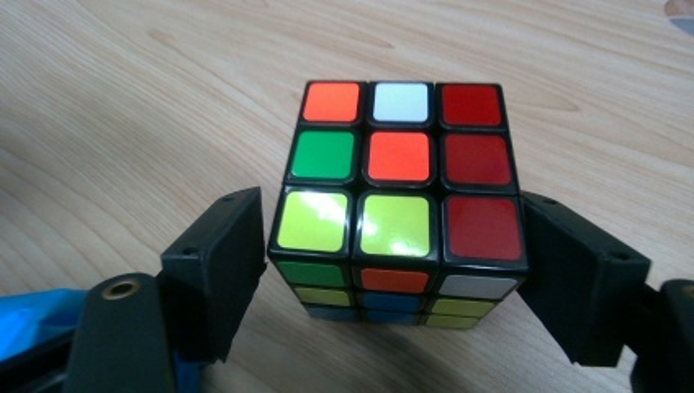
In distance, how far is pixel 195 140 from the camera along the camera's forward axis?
172 millimetres

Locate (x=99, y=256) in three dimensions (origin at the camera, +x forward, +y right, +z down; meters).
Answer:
(0.143, -0.100, 0.024)

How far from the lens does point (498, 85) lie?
0.271 feet

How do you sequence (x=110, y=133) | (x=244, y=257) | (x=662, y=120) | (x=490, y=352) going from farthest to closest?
(x=110, y=133)
(x=662, y=120)
(x=490, y=352)
(x=244, y=257)

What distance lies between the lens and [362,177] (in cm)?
7.3

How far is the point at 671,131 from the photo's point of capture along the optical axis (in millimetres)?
153

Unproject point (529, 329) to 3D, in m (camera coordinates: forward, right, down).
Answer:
(0.116, 0.060, 0.044)

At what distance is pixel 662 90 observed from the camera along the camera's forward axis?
0.542 ft

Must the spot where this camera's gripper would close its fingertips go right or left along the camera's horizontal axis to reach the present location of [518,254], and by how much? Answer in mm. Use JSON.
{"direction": "right", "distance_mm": 22}

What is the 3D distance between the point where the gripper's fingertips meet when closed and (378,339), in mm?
42

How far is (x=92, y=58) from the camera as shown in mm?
214

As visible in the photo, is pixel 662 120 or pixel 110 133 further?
pixel 110 133

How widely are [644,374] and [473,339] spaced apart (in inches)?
2.29

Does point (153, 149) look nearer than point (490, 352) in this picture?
No

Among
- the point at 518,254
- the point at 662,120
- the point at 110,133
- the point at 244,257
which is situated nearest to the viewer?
the point at 518,254

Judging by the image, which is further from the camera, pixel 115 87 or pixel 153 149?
pixel 115 87

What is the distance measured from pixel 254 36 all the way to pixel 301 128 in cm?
16.1

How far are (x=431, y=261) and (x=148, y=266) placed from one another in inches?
4.73

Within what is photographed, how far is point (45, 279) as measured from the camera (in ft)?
0.457

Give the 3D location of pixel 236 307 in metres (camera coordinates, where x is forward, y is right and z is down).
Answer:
(0.079, -0.024, 0.025)

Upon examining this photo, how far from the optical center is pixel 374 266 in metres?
0.065

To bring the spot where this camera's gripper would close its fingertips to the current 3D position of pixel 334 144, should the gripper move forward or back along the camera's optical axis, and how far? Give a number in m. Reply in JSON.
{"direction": "back", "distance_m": 0.035}

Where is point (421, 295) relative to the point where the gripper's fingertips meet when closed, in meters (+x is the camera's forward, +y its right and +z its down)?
(-0.035, 0.007, 0.015)

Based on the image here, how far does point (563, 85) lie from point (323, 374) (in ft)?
0.553

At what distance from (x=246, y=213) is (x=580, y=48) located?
0.195 metres

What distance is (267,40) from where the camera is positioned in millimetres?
210

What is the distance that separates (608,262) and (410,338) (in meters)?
0.072
